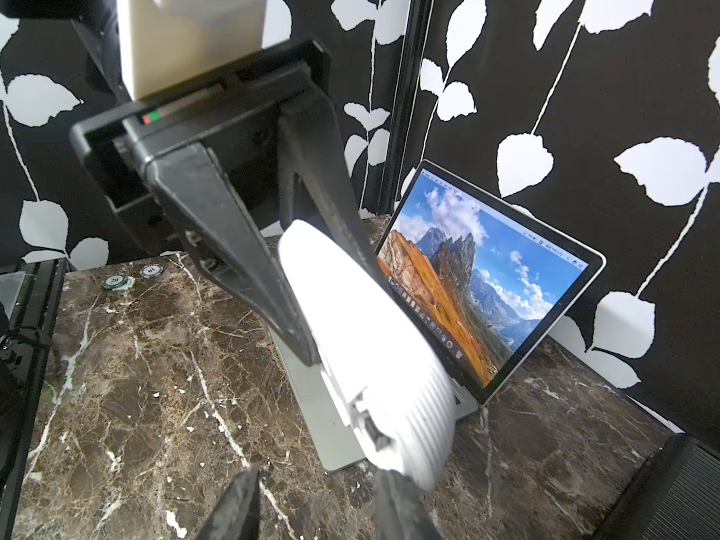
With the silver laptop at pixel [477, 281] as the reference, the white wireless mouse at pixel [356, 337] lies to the left in the picture.
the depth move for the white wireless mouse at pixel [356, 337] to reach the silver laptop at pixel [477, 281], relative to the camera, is farther
